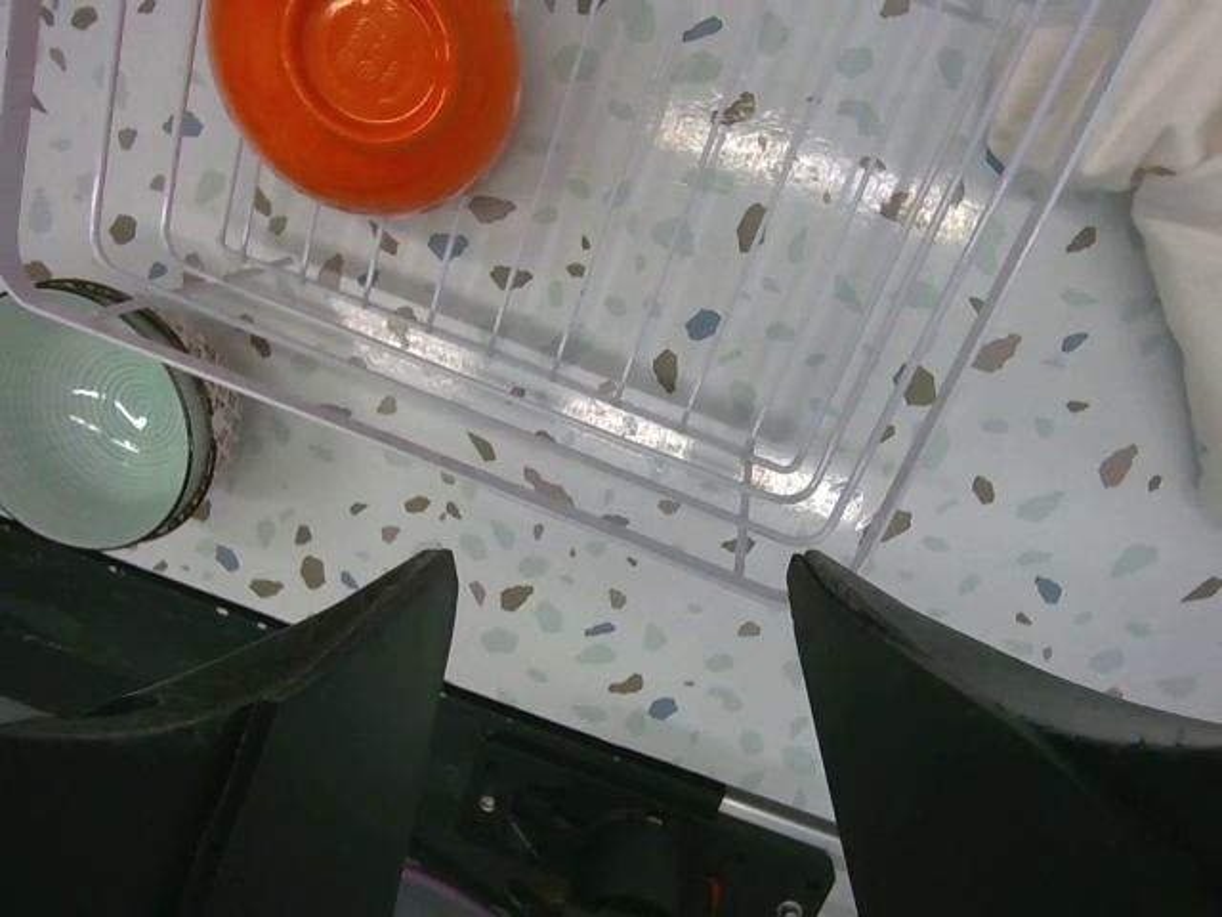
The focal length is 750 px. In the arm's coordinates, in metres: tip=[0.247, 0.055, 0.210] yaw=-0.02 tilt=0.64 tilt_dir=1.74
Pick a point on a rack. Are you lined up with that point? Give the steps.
Rack: pixel (694, 329)
Where the gripper would land if it went straight down: (686, 403)
Error right in the image ≈ 0.003 m
Error up in the image ≈ 0.033 m
Image right, in the arm's axes = (cos(yaw), sin(yaw)) = (cos(-0.02), sin(-0.02)) = (1.000, -0.020)
Image up, in the arm's axes = (-sin(yaw), cos(yaw)) = (0.020, 1.000)
Move = error right × image right + error up × image up = 0.003 × (1.000, -0.020) + 0.033 × (0.020, 1.000) = (0.004, 0.033) m
Target = tip + move = (0.247, 0.055) + (0.004, 0.033) = (0.251, 0.088) m
Length of the move = √(0.004² + 0.033²) = 0.033 m
Lined up (within 0.02 m)? 0.033 ≥ 0.02, so no
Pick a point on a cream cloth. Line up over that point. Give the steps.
Cream cloth: pixel (1156, 138)
Where the gripper would land if it went straight down: (686, 403)
Error right in the image ≈ 0.153 m
Error up in the image ≈ 0.100 m
Image right, in the arm's axes = (cos(yaw), sin(yaw)) = (cos(-0.02), sin(-0.02)) = (1.000, -0.020)
Image up, in the arm's axes = (-sin(yaw), cos(yaw)) = (0.020, 1.000)
Move = error right × image right + error up × image up = 0.153 × (1.000, -0.020) + 0.100 × (0.020, 1.000) = (0.155, 0.097) m
Target = tip + move = (0.247, 0.055) + (0.155, 0.097) = (0.402, 0.152) m
Length of the move = √(0.155² + 0.097²) = 0.183 m
Lined up before the move (within 0.02 m)? 0.183 ≥ 0.02, so no
